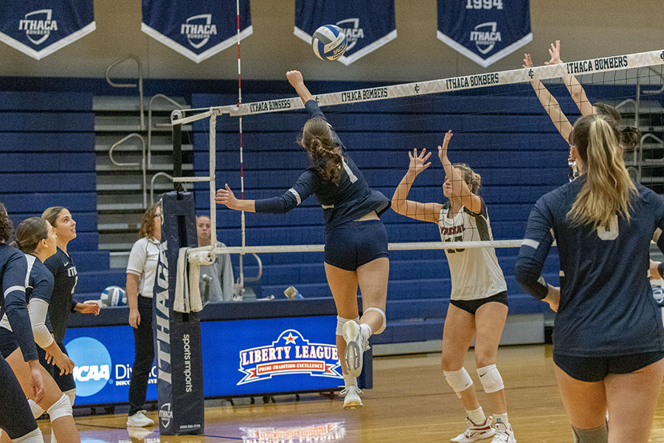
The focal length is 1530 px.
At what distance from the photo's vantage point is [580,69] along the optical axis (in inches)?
376

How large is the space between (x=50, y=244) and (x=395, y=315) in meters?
12.5

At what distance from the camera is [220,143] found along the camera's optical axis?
71.6 feet

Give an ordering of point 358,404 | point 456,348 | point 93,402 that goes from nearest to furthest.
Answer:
point 358,404, point 456,348, point 93,402

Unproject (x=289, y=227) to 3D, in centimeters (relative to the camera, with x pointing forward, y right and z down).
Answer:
(2195, -61, 8)

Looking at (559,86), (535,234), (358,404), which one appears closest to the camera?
(535,234)

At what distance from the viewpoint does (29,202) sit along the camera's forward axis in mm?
20344

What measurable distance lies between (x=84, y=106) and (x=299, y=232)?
11.5ft

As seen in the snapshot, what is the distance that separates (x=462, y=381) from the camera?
1055 centimetres

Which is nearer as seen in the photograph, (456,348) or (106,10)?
(456,348)

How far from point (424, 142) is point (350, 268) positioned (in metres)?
13.3

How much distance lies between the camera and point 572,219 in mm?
5098

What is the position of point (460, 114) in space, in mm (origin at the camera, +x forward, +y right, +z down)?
(23031, 1936, -1604)

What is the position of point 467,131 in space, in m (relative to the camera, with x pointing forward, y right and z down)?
(22.37, 1.98, -1.31)

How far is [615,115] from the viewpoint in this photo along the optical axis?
7570 mm

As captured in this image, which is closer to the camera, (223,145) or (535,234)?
(535,234)

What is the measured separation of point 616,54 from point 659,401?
11.8 m

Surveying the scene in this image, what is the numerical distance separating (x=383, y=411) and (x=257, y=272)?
8.09 metres

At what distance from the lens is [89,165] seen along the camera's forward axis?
2106 centimetres

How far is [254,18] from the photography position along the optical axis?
74.4 ft

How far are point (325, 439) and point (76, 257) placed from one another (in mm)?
9704

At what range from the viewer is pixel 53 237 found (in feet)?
31.4

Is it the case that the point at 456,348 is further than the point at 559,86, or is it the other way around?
the point at 559,86
